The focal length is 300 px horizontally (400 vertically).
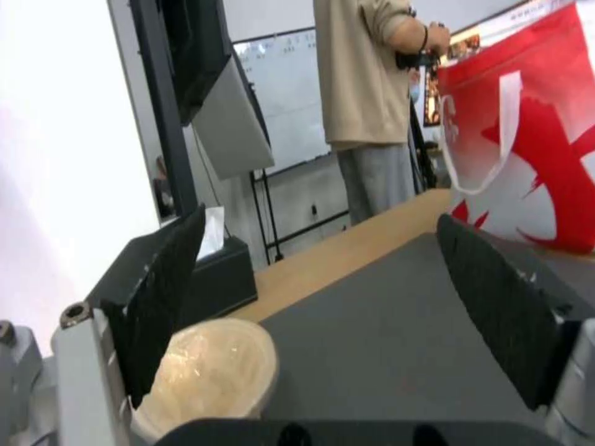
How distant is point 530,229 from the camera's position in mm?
492

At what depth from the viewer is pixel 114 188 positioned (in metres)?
0.667

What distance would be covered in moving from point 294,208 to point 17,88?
2644mm

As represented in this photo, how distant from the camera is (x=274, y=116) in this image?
9.405ft

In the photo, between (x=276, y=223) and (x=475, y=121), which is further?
(x=276, y=223)

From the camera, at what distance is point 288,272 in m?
0.725

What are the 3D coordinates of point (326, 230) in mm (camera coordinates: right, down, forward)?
(311, 42, 3271)

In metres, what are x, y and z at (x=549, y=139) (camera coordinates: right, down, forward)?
(0.369, -0.095, 0.439)

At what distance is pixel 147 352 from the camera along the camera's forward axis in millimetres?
88

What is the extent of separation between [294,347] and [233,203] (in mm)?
2582

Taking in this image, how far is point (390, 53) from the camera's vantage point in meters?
1.168

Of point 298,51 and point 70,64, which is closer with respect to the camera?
point 70,64

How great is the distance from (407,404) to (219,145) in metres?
1.787

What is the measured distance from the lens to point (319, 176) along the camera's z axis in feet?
10.666

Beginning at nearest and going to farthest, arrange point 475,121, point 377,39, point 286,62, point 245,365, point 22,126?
point 245,365
point 475,121
point 22,126
point 377,39
point 286,62

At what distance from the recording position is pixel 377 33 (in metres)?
1.122

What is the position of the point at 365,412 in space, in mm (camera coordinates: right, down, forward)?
(73, 153, 326)

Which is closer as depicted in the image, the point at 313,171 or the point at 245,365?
the point at 245,365

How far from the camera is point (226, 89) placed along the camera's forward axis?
5.428 feet

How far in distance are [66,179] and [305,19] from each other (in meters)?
2.850

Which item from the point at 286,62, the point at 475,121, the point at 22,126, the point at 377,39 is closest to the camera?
the point at 475,121

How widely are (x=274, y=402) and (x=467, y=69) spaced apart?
46.6cm

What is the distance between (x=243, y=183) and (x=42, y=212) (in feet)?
7.725
